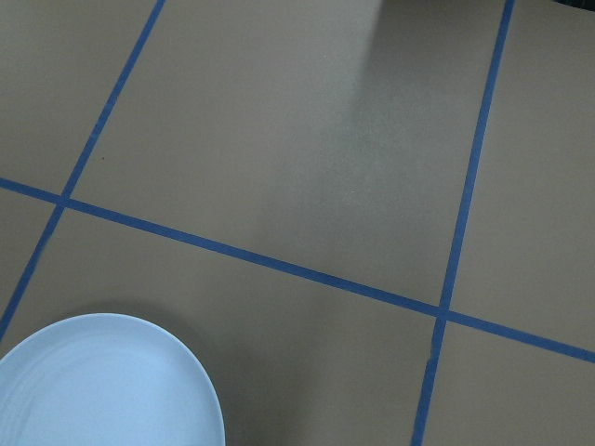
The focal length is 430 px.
What is the distance between the camera and the surface at [505, 82]? -> 49.0 cm
Guess how far the surface at [45, 243] is from the lens. -> 43.9 cm
How much distance lies between the surface at [490, 116] and the surface at [358, 263], point to point? -> 22.5 cm
Less than 24 cm from the camera: is that where the surface at [490, 116] is? (yes/no) -> no
From the camera, how far is the surface at [491, 226]? -> 44.2 cm
Calculate the distance from the surface at [45, 243] to the surface at [491, 226]. -> 45.8 cm
need distance the surface at [108, 253] to the surface at [505, 82] -> 47.2 cm
Say which is more distant from the camera: the surface at [108, 253] or the surface at [442, 49]. -> the surface at [442, 49]
